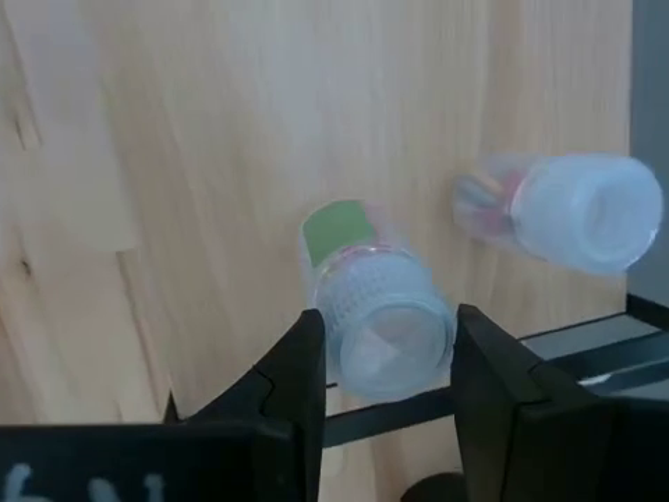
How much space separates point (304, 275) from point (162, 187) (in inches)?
2.21

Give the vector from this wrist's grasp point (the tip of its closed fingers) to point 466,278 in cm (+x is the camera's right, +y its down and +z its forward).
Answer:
(4.3, -0.9, 7.1)

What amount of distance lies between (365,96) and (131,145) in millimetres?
80

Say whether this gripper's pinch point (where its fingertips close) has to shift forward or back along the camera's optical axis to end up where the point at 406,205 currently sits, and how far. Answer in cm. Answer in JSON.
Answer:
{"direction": "forward", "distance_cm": 6.0}

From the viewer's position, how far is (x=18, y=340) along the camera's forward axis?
0.29m

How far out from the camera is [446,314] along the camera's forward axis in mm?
101

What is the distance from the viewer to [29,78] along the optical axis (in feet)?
0.85

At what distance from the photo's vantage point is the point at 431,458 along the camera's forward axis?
37.9cm

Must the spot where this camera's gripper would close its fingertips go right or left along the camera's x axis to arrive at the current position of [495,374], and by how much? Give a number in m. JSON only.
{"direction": "right", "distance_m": 0.017}

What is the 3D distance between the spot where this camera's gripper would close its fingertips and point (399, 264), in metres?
0.02

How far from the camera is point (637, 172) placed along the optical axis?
0.12 metres

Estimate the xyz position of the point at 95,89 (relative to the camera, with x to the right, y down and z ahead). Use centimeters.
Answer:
(-14.3, -9.6, 26.7)

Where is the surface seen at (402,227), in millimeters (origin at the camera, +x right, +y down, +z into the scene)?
(25, -9, 170)

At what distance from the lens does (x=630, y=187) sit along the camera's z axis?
125 millimetres

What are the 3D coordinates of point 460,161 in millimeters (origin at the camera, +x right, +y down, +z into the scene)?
(47, -34, 170)

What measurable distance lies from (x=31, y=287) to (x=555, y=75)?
0.31 metres

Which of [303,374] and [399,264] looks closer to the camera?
[303,374]

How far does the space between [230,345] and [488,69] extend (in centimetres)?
13.8

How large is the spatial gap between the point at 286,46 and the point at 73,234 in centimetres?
20.7

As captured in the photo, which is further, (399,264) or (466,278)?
(466,278)

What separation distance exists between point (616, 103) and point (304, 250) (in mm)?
138

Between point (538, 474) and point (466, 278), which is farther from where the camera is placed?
point (466, 278)

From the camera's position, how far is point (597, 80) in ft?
0.58

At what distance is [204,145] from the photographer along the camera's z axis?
0.15m

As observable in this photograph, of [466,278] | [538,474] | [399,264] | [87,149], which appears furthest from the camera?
[87,149]

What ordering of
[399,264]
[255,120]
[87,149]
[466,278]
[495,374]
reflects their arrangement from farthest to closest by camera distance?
[87,149] → [466,278] → [255,120] → [399,264] → [495,374]

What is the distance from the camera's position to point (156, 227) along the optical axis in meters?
0.15
